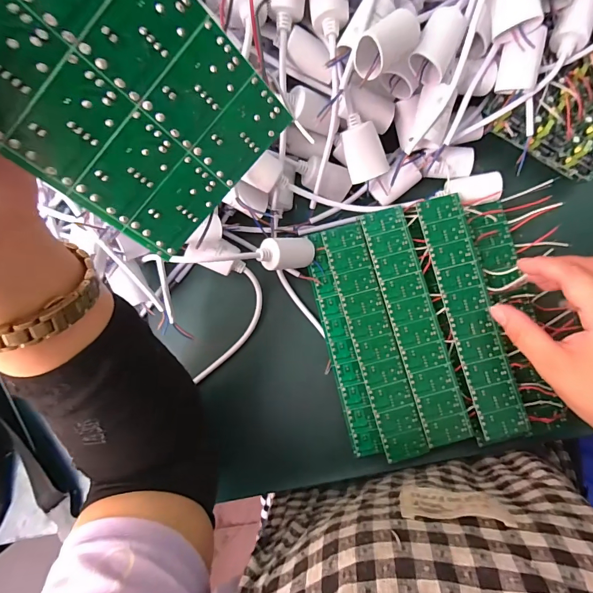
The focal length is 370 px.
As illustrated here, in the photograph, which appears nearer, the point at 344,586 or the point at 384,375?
the point at 344,586

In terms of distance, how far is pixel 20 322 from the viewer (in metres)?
0.142

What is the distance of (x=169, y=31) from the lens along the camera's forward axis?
0.109 metres

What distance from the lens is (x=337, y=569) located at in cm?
18.3

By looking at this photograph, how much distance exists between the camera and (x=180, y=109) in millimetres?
121

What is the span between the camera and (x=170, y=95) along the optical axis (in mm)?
118

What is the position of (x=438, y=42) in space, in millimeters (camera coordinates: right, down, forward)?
(101, -181, 264)

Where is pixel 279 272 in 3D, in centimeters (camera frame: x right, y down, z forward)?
(-1.6, -2.2, 35.0)

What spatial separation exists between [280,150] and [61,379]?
0.232 m

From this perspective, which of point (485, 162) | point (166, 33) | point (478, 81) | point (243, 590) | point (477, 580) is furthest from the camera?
point (485, 162)

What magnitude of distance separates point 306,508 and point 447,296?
0.213 meters

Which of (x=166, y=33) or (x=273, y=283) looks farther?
(x=273, y=283)

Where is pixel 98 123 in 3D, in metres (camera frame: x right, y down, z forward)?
(-0.061, -0.053, 0.114)

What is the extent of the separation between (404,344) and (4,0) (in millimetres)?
297

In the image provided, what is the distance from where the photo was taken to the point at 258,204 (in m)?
0.320

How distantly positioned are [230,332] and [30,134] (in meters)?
0.261

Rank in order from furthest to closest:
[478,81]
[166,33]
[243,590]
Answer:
[478,81] > [243,590] > [166,33]

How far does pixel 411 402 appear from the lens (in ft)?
1.018

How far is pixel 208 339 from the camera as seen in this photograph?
1.190ft

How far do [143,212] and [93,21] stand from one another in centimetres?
5.5

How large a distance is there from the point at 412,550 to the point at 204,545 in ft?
0.440

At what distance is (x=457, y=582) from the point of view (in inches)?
6.76

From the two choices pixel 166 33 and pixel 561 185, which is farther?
pixel 561 185
